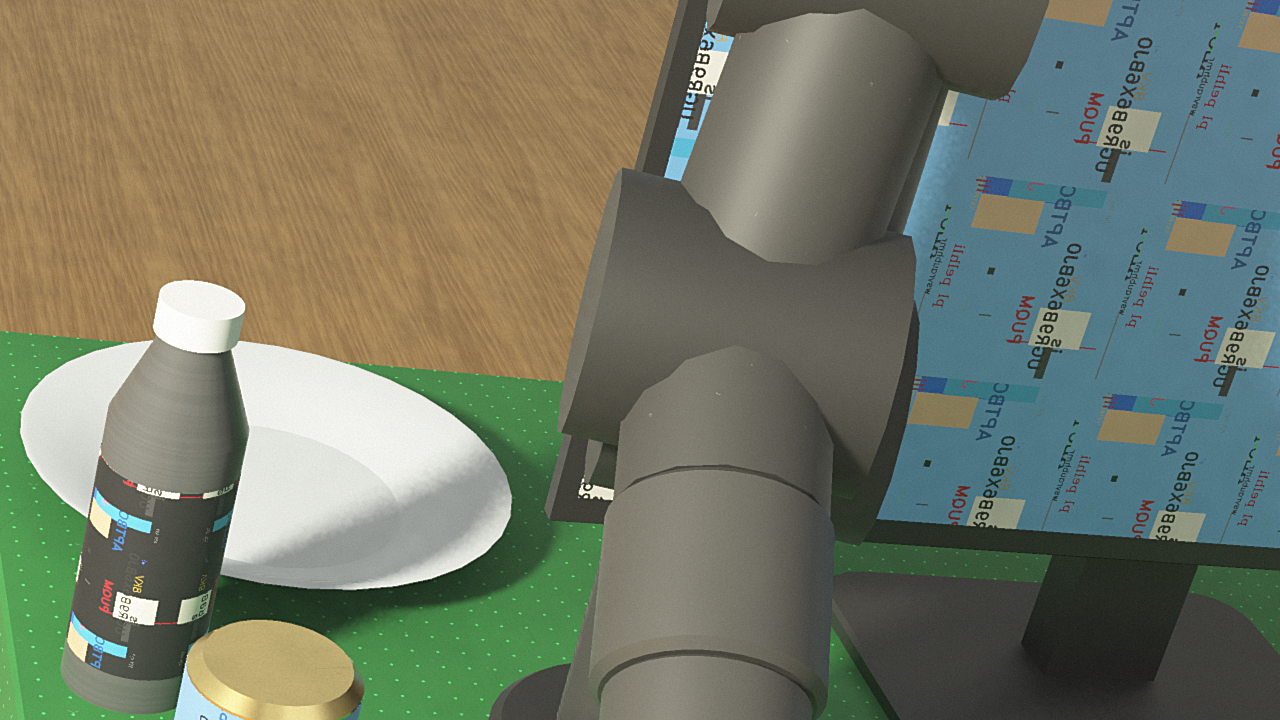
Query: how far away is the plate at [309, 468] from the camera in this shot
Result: It's about 1174 millimetres away.
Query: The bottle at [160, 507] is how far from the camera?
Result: 948 millimetres.
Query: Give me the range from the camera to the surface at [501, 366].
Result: Somewhere near 2996 millimetres.
